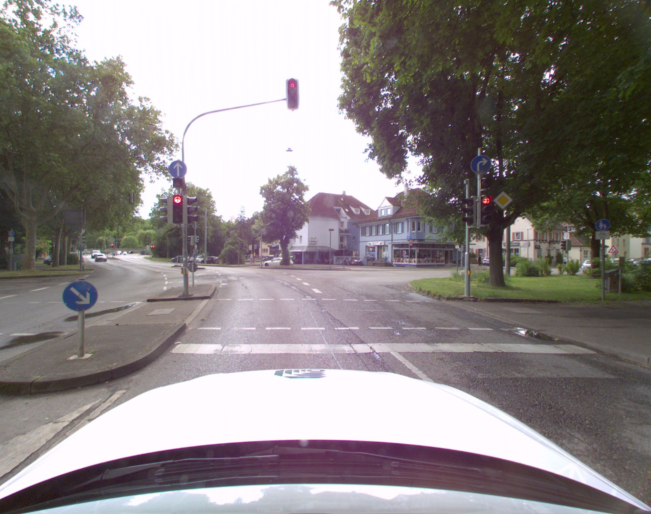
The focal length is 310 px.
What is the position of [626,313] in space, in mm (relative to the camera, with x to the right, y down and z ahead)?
(8278, 1521, 9535)

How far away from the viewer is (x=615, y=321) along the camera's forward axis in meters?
8.08

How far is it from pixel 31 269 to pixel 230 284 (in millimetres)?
17409

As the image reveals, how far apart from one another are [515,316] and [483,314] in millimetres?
684

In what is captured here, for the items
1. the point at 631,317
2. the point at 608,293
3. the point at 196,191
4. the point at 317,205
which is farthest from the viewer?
the point at 196,191

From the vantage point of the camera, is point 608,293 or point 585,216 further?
point 585,216

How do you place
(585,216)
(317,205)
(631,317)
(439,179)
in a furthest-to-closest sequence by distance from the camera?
(317,205) > (585,216) > (439,179) > (631,317)

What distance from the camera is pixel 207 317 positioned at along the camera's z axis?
704 cm

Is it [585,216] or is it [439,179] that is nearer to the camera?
[439,179]

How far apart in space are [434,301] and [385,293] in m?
2.19

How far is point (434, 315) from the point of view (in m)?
8.21

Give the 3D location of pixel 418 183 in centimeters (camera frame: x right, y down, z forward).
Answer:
(486, -391, 1718)

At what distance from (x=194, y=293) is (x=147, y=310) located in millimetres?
2779

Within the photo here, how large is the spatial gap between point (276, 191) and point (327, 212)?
26.7 meters

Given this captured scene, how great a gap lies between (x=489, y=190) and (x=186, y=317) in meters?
12.5

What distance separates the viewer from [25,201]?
20.4 metres

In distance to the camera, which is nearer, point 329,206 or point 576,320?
point 576,320

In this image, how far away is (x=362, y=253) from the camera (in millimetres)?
54909

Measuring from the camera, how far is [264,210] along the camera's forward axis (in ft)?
123

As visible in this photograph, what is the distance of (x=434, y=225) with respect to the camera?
1859 cm

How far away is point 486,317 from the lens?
806 centimetres

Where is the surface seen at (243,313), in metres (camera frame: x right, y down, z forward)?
(-2.10, 1.40, 7.70)

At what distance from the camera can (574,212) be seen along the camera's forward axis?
26.2 meters
